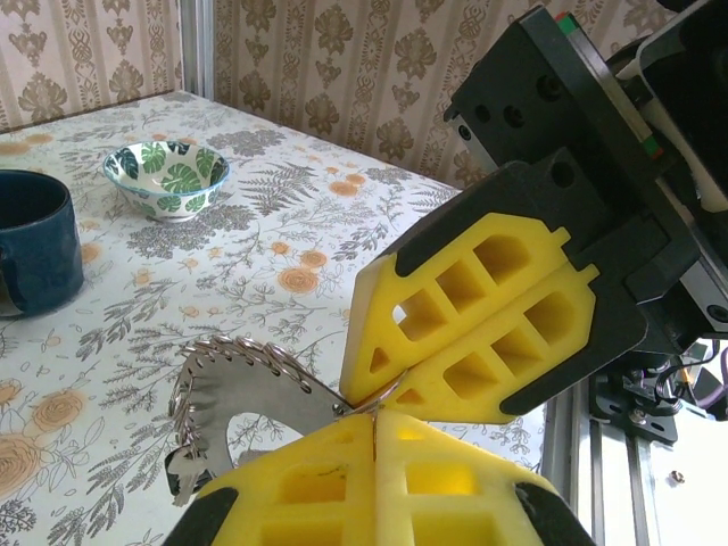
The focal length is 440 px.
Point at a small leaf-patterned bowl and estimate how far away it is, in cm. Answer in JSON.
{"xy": [171, 181], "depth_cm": 51.0}
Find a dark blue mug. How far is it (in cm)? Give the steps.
Pixel: (41, 270)
Edges: (41, 174), (41, 312)
Span in pixels = 312 − 174 = 138 px
Actual span ≈ 10.9 cm
Depth = focal length × actual span / span in pixels = 440 × 10.9 / 138 = 34.8 cm
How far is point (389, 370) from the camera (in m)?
0.107
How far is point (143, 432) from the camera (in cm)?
28.9
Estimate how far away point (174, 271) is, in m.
0.417
